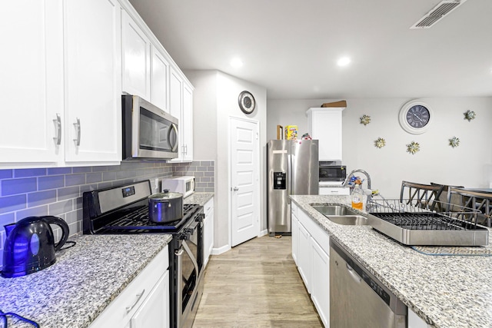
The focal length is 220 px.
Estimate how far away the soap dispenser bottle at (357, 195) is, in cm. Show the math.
Opposite edges: (357, 182), (357, 209)
Physical size ≈ 23.7 cm
Apparent size = 209 - 182 = 27 px
Distance from the camera = focal length × physical size / apparent size = 220 × 23.7 / 27 = 193.1 cm
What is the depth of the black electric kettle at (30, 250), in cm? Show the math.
Opposite edges: (4, 243), (66, 243)
Physical size ≈ 24.3 cm
Apparent size = 66 - 4 = 62 px
Distance from the camera = focal length × physical size / apparent size = 220 × 24.3 / 62 = 86.2 cm
